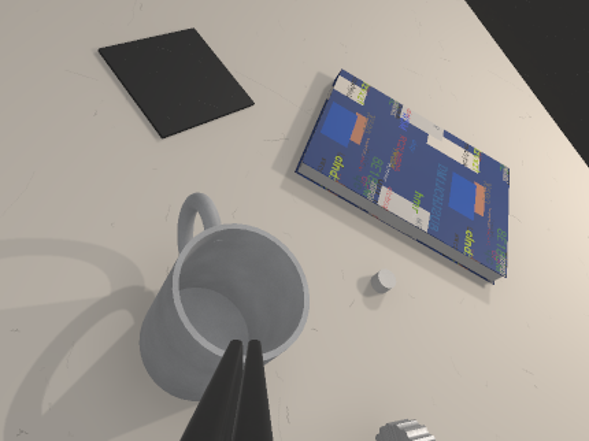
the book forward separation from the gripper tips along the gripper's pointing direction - 30 cm
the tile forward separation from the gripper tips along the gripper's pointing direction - 28 cm
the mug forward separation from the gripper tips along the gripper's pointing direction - 17 cm
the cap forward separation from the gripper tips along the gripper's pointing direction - 22 cm
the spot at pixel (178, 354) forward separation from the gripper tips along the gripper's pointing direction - 9 cm
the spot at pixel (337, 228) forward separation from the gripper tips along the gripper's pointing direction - 25 cm
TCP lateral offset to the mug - left by 3 cm
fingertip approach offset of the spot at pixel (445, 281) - 26 cm
